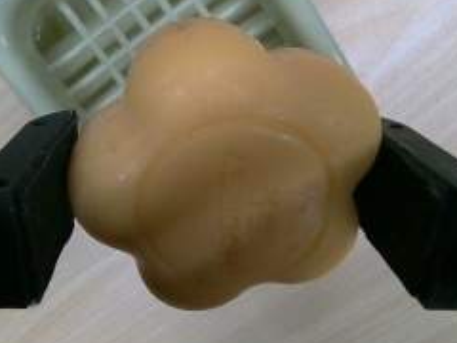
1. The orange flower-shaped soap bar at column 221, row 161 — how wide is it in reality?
6.2 centimetres
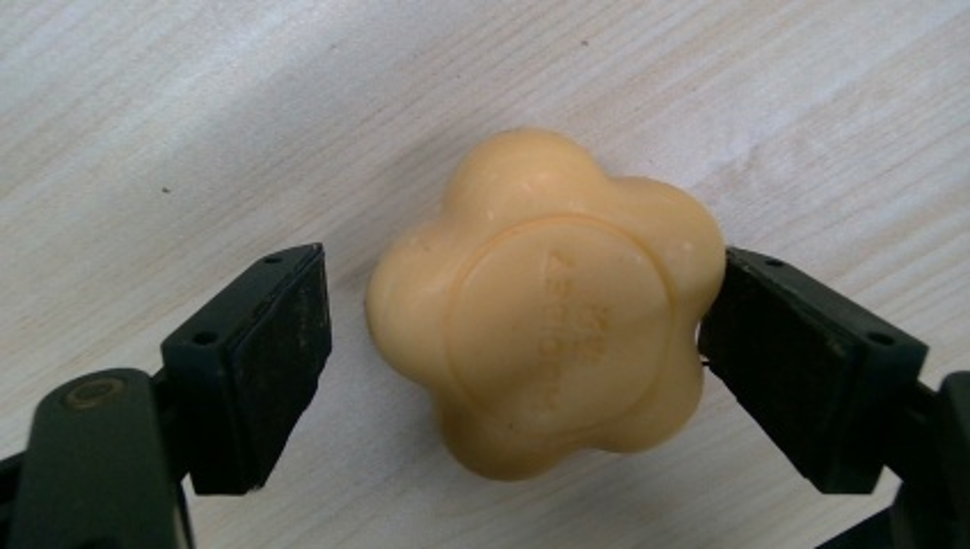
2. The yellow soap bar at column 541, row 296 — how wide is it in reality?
5.5 centimetres
